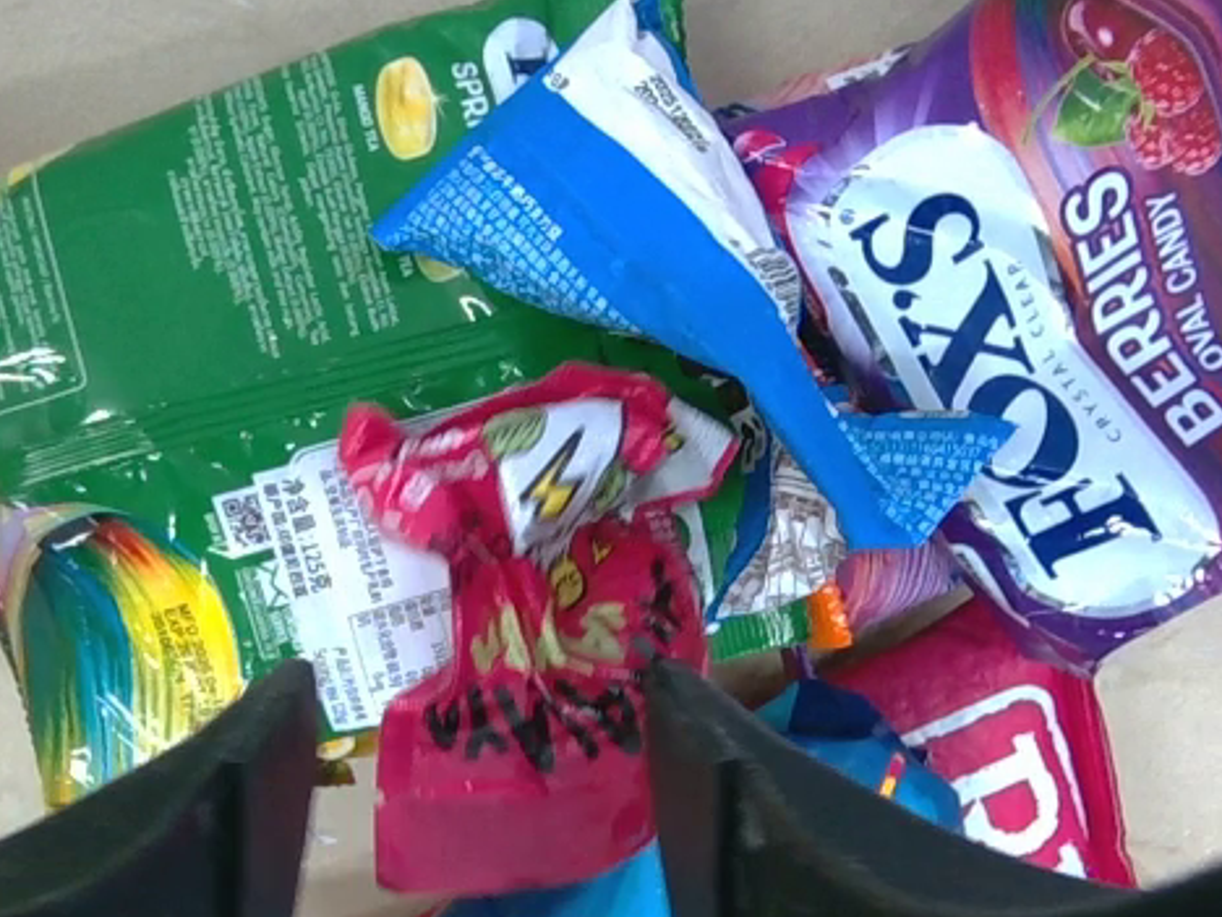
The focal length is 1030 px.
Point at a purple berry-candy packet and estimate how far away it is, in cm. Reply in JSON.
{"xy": [1100, 320], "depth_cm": 17.7}
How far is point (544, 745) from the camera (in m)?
0.148
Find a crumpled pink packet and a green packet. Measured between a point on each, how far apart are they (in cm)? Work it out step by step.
Crumpled pink packet: at (526, 662), depth ≈ 14.9 cm
Green packet: at (163, 270), depth ≈ 18.2 cm
Gap across the image ≈ 9.2 cm
Depth gap = 18.2 − 14.9 = 3.3 cm
Total distance = √(gap across the image² + depth gap²) = √(9.2² + 3.3²) = 9.8 cm
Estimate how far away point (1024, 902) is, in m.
0.063
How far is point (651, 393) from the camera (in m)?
0.151
